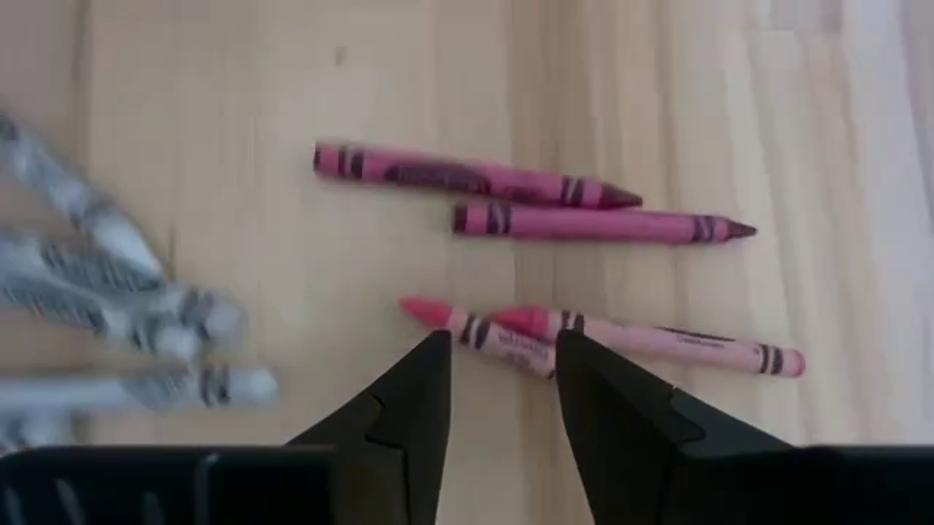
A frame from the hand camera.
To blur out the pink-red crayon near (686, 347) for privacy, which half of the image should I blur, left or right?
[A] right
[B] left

A

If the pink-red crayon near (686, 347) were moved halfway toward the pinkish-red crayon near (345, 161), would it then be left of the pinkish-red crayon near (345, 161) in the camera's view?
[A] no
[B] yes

A

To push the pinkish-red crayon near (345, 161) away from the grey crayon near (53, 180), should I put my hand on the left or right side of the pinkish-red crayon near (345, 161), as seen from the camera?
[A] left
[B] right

A

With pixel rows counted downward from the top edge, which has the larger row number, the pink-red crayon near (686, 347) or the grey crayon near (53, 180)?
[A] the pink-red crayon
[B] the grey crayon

A

